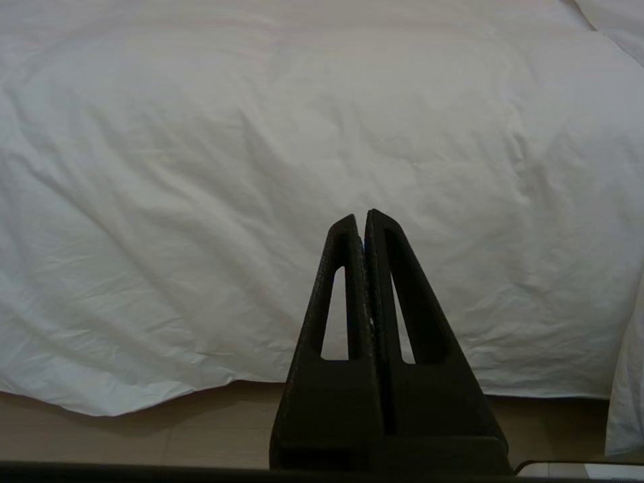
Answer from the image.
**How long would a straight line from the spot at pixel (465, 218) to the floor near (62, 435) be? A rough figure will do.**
~791mm

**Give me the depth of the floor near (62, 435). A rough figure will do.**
~789mm

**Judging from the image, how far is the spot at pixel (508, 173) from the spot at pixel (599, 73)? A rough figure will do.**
~170mm

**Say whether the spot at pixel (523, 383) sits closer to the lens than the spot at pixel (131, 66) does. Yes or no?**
no

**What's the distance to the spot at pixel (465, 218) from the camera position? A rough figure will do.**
~506mm

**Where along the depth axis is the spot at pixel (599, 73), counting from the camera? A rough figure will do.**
~516mm

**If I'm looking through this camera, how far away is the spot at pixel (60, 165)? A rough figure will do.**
~496mm

